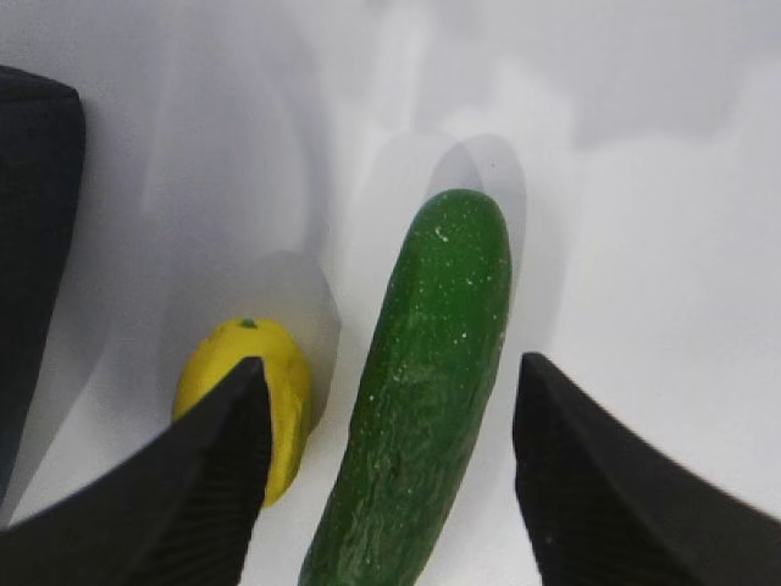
Q1. If the gripper's fingertips are the origin and the axes are the camera's (x forward, y right, z down), what are the lemon's coordinates in centimeters?
A1. [8.9, -5.3, -0.2]

Q2. vector from the fingertips to the cucumber, camera axes (x forward, y right, z down), in centimeters?
A2. [6.0, 1.2, 0.5]

